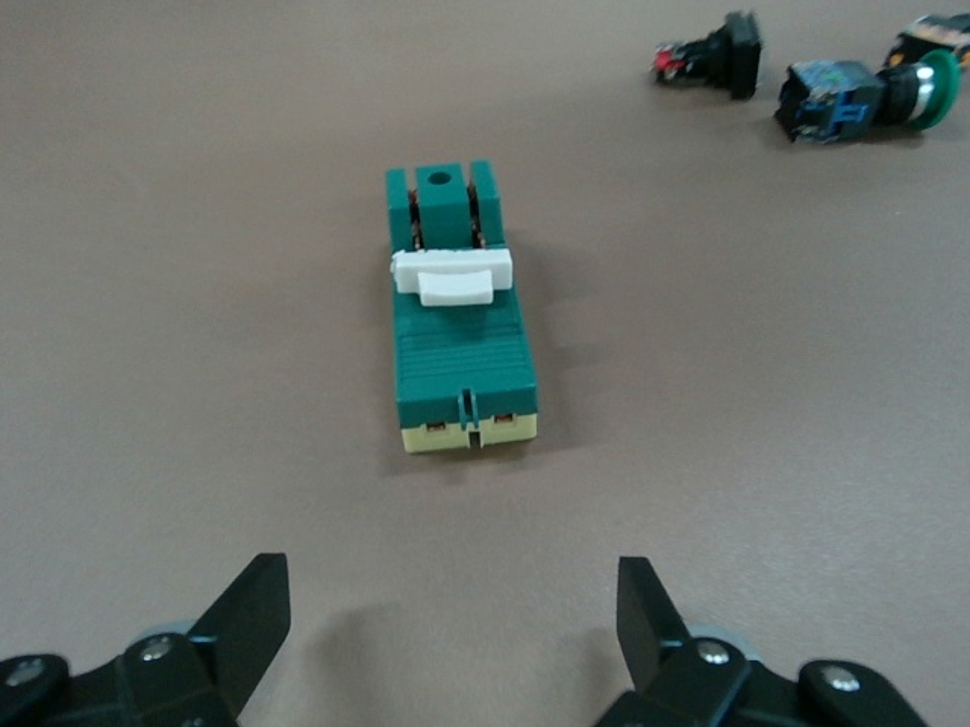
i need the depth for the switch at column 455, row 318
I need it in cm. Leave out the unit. 19.3
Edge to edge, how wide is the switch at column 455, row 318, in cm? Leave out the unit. 4.2
